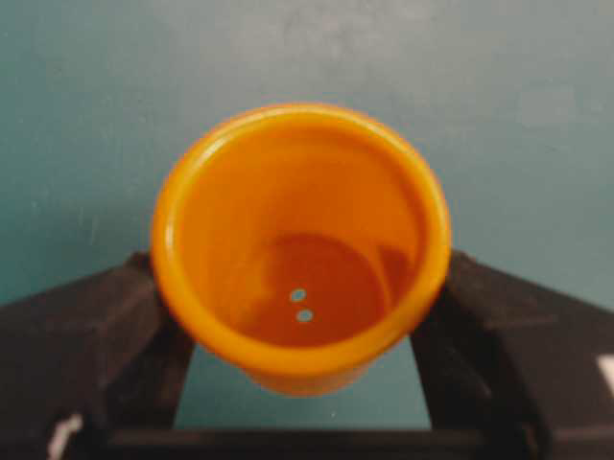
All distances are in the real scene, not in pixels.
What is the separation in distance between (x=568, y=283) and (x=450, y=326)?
0.379 feet

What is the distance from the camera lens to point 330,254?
0.531 feet

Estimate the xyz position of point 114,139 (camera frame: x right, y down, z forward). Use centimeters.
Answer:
(-6.7, -3.2, 22.6)

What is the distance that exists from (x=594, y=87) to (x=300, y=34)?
0.12 meters

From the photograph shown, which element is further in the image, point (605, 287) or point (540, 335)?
point (605, 287)

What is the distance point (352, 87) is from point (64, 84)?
11.2cm

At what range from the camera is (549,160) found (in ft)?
0.73

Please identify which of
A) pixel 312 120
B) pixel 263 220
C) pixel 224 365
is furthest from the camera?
pixel 224 365

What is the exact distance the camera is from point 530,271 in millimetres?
203

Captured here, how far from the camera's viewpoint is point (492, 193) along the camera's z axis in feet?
0.71

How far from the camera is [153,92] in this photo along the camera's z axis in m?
0.24

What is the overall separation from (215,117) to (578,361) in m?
0.18

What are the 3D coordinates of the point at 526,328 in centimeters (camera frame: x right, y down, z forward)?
(3.1, 1.4, 8.3)

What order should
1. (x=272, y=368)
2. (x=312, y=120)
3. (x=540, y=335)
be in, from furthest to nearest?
(x=312, y=120) → (x=272, y=368) → (x=540, y=335)

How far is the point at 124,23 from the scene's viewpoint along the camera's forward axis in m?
0.25

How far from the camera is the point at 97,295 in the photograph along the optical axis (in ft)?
0.32

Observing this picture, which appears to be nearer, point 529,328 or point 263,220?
point 529,328

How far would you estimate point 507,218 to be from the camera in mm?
212

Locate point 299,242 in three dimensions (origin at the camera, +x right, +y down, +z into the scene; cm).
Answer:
(0.1, 0.4, 16.2)

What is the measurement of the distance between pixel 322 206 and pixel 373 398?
0.224 feet

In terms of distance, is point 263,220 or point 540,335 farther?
point 263,220

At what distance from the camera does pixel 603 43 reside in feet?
0.81

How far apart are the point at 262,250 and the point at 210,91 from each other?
0.320 ft
